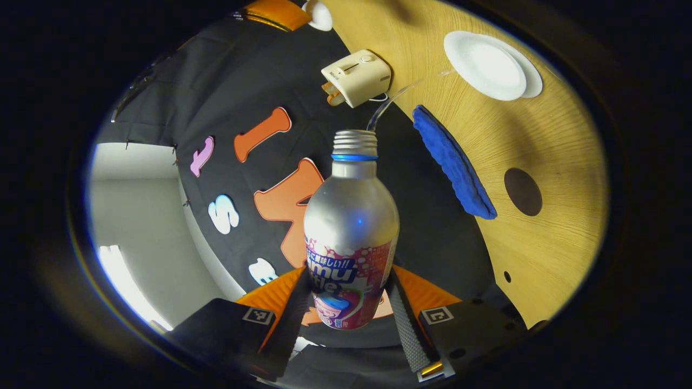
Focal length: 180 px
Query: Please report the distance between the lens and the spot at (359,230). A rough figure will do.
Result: Approx. 0.09m
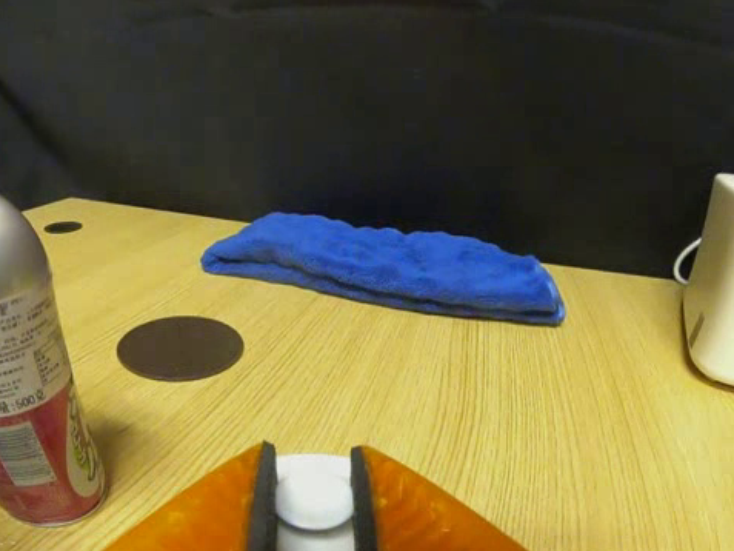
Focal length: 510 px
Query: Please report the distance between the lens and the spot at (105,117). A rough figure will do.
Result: Approx. 0.64m
